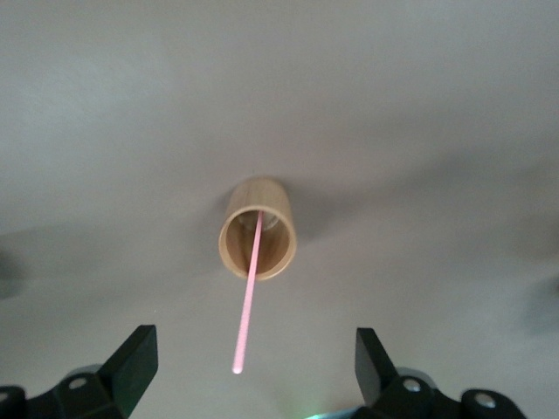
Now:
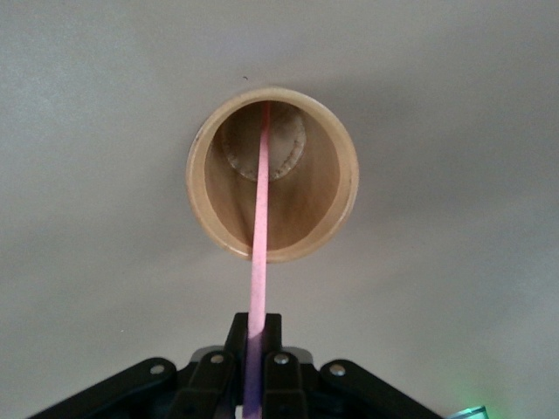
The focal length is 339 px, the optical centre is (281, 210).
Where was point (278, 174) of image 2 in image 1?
[266, 227]
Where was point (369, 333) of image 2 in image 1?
[315, 331]
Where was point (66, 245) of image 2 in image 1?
[135, 252]
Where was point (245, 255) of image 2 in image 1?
[241, 277]
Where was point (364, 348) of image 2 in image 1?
[312, 340]
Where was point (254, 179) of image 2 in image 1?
[252, 228]
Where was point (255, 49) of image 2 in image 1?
[261, 157]
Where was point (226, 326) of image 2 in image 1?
[224, 313]
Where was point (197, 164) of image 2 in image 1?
[225, 230]
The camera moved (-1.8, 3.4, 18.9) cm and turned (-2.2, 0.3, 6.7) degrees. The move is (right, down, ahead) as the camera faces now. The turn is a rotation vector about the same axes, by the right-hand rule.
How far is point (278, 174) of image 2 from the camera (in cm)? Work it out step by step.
Same point in image 1: (266, 227)
Lens distortion: small
With the camera's turn undone = (266, 227) rotated by (2.2, -0.3, -6.7) degrees = (266, 216)
Disparity in y = 216 - 174 = 42 px
Pixels from centre = 216 - 210 = 6 px
Depth = (focal length × move down - pixels from centre × move ahead) / disparity = (339 × 3.4 - 6 × 18.9) / 42 = (1152.6 - 113.4) / 42 = 1039.2 / 42 = 24.7 cm
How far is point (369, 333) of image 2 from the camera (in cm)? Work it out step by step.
Same point in image 1: (315, 331)
Lens distortion: small
With the camera's turn undone = (315, 331) rotated by (2.2, -0.3, -6.7) degrees = (326, 312)
Disparity in x = 326 - 369 = -43 px
Pixels from centre = 326 - 281 = 45 px
Depth = (focal length × move right - pixels from centre × move ahead) / disparity = (339 × (-1.8) - 45 × 18.9) / (-43) = (-610.2 - 850.5) / (-43) = -1460.7 / (-43) = 34.0 cm
